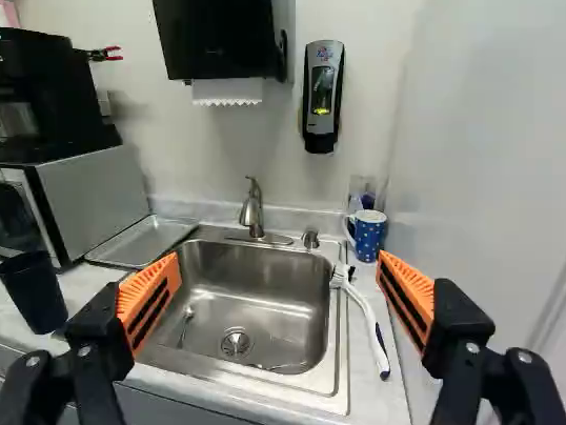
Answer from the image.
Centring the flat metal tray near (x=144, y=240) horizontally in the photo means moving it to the right.
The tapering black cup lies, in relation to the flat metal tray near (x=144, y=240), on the left side of it in the image.
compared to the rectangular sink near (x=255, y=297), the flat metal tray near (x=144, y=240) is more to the left in this shot.
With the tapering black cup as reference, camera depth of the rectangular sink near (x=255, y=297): farther.
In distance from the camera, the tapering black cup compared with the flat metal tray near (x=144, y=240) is closer.
